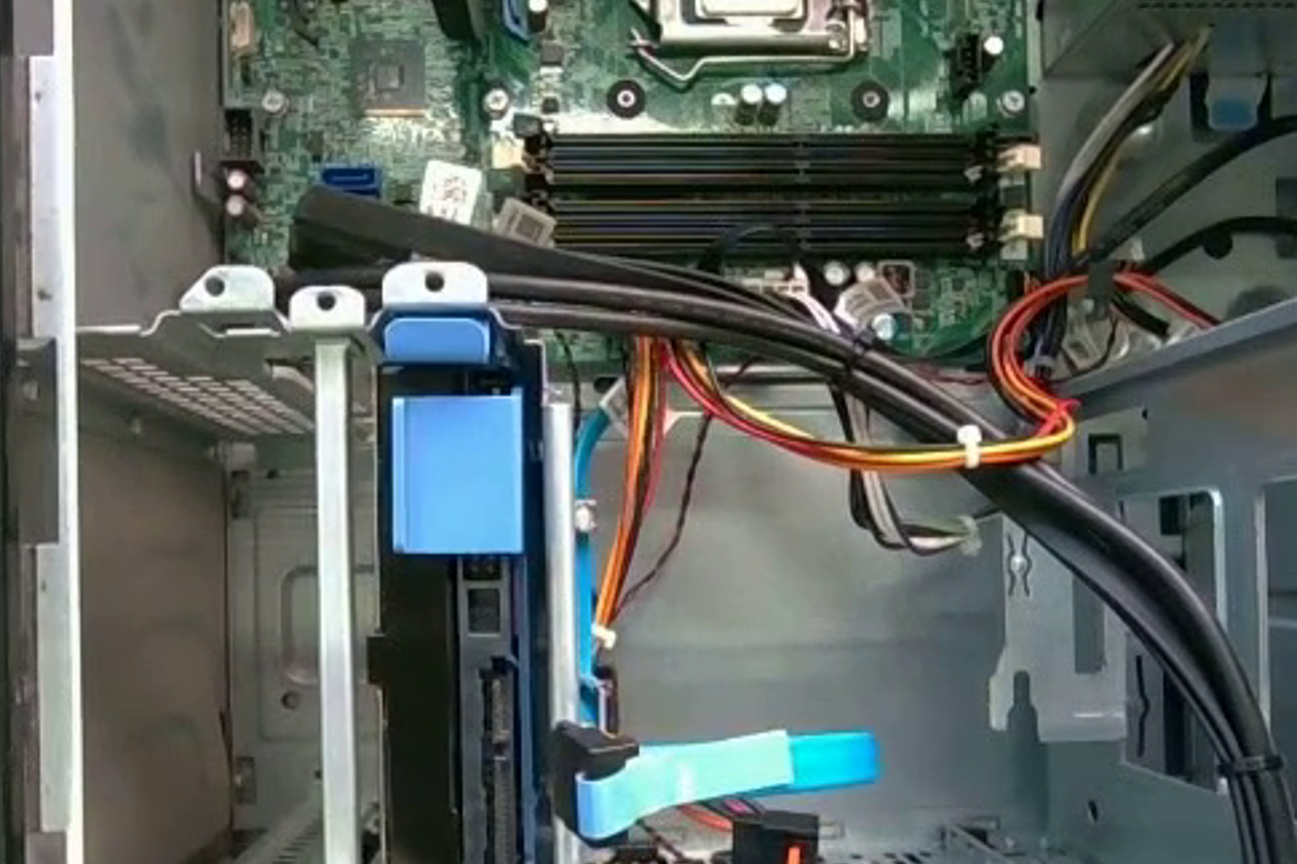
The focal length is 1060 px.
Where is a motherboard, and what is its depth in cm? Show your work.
Position in the image: (707, 86)
Opposite edges: (228, 131), (1028, 131)
Apparent span = 1028 − 228 = 800 px
True span ≈ 24.1 cm
Distance from the camera = focal length × true span ÷ apparent span = 1060 × 24.1 ÷ 800 = 31.9 cm
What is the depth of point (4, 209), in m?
0.158
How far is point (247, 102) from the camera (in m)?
0.314
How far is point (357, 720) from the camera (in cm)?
18.0
